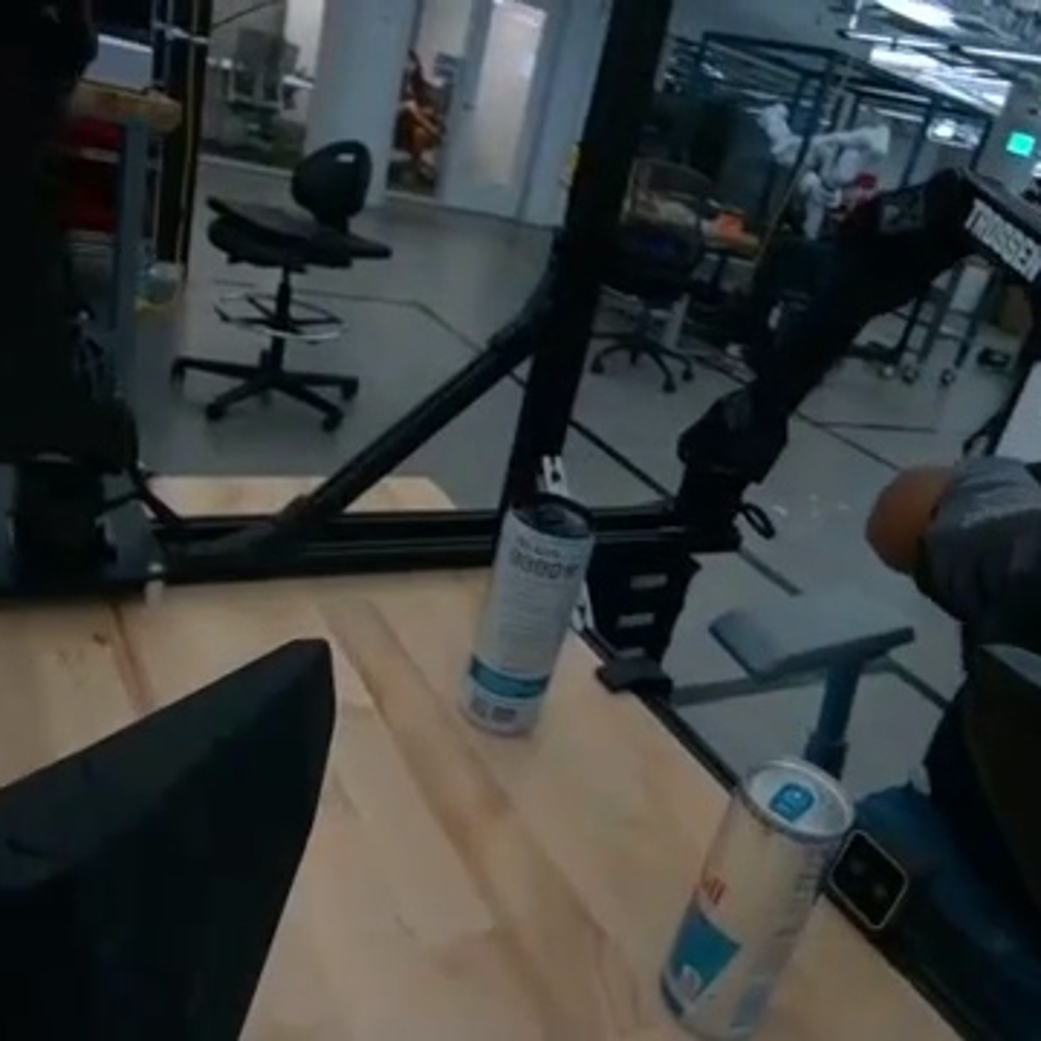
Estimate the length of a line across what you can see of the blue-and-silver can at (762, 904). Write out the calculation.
Real span ≈ 5.2 cm
Endpoints: (700, 876), (805, 924)
Span in the image = sqrt((805 - 700)^2 + (924 - 876)^2) = 115 px
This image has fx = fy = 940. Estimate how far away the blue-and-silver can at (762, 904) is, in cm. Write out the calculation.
Depth = focal length * real span / span in the image = 940 * 5.2 / 115 = 42.5 cm
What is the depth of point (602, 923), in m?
0.501
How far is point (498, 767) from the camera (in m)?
0.592
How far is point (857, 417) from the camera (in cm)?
460.5
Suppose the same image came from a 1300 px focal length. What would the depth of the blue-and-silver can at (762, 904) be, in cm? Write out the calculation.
Depth = focal length * real span / span in the image = 1300 * 5.2 / 115 = 58.8 cm
